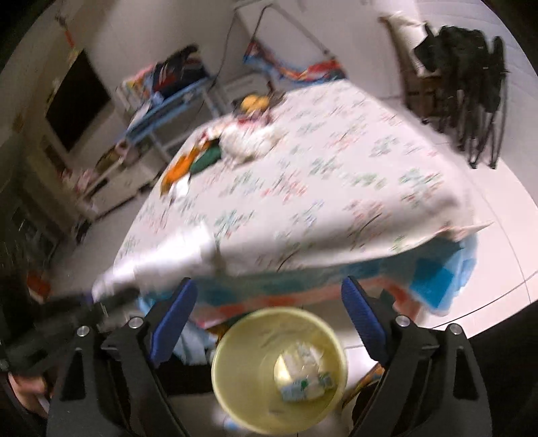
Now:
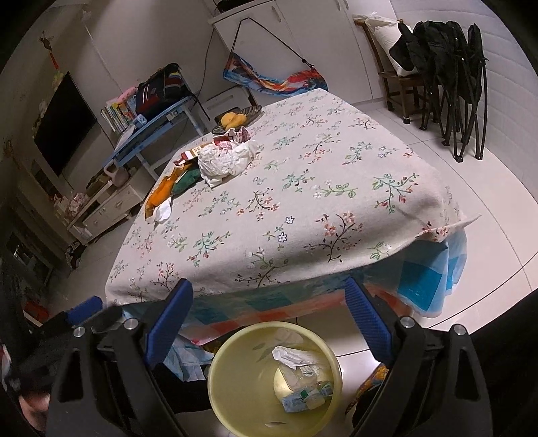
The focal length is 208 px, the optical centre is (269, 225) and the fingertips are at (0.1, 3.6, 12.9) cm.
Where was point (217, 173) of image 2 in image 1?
[240, 154]
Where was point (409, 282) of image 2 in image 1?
[422, 279]
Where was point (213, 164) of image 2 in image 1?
[236, 145]
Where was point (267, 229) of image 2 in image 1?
[294, 212]
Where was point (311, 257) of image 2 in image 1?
[335, 244]
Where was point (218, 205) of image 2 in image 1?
[240, 185]
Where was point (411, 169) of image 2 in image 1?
[435, 168]
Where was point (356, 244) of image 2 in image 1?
[379, 235]
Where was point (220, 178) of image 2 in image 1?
[242, 159]
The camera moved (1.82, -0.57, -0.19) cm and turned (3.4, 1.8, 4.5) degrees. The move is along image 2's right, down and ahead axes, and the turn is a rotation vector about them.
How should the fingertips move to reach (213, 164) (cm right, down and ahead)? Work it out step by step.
Same point in image 1: (236, 145)
Lens distortion: too large to triangulate
Depth by eye ≈ 29.4 cm
Right of the camera ≈ -8.4 cm
Down from the camera ≈ -9.2 cm
Offset = (right, down, depth) − fingertips = (-8.4, -9.2, 29.4) − (0.1, 3.6, 12.9) = (-8.5, -12.8, 16.5) cm
Between the fingers? no
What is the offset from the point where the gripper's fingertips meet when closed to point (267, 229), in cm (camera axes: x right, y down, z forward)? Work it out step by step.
Same point in image 1: (294, 212)
Lens distortion: small
Without the rotation = (294, 212) rotated by (-3.4, -1.8, -4.5) degrees = (287, 223)
Shift in x = 287 − 267 = 20 px
Pixels from centre = 287 − 269 = 18 px
Depth = (focal length × move right − pixels from centre × move ahead) ÷ shift = (208 × 1.82 − 18 × (-0.19)) ÷ 20 = (378.56 − (-3.42)) ÷ 20 = 381.98 ÷ 20 = 19.1 cm
Right of the camera = (x − centre x) × depth ÷ focal length = (267 − 269) × 19.1 ÷ 208 = -0.2 cm
Down from the camera = (y − centre y) × depth ÷ focal length = (229 − 225) × 19.1 ÷ 208 = 0.4 cm
Offset = (right, down, depth) − fingertips = (-0.2, 0.4, 19.1) − (0.1, 3.6, 12.9) = (-0.3, -3.2, 6.2) cm
Between the fingers? no
